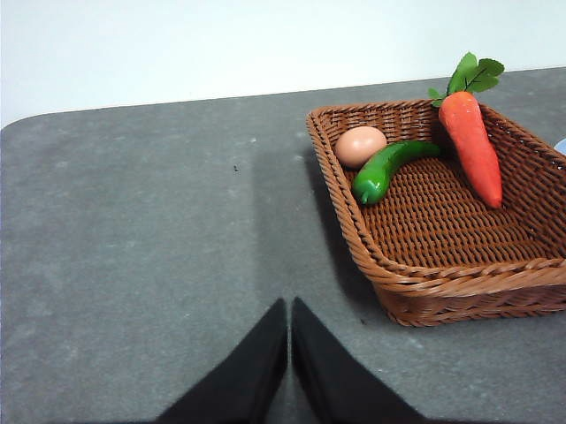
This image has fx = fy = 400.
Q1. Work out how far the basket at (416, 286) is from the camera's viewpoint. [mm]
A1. 211

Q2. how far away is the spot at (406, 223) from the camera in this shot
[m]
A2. 0.346

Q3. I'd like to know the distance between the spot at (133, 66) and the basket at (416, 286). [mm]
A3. 617

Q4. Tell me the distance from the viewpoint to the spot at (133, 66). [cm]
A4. 65.9

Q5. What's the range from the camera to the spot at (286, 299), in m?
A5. 0.293

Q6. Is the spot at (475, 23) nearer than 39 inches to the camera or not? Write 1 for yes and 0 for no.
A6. 1

